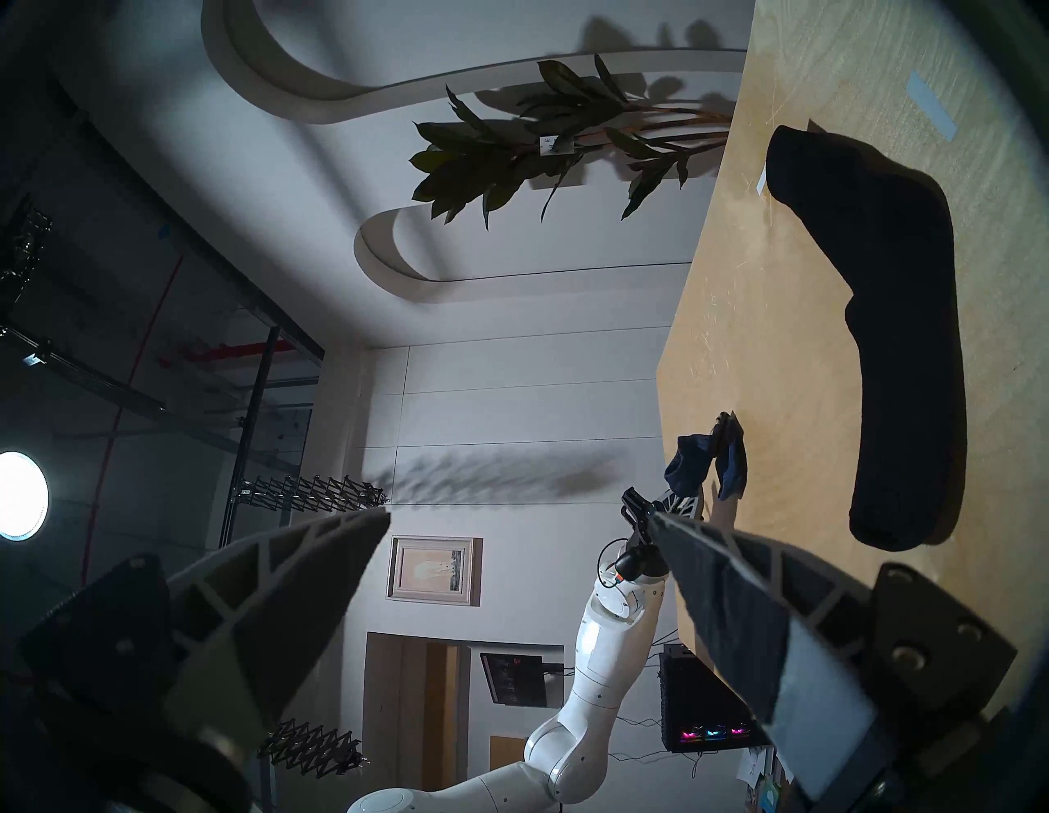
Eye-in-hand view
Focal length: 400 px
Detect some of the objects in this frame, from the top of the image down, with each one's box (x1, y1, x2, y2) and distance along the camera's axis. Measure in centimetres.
- green leafy plant: [411, 55, 731, 228]; 135.6 cm
- framed picture: [387, 536, 482, 606]; 239.9 cm
- black monitor: [480, 652, 547, 707]; 229.3 cm

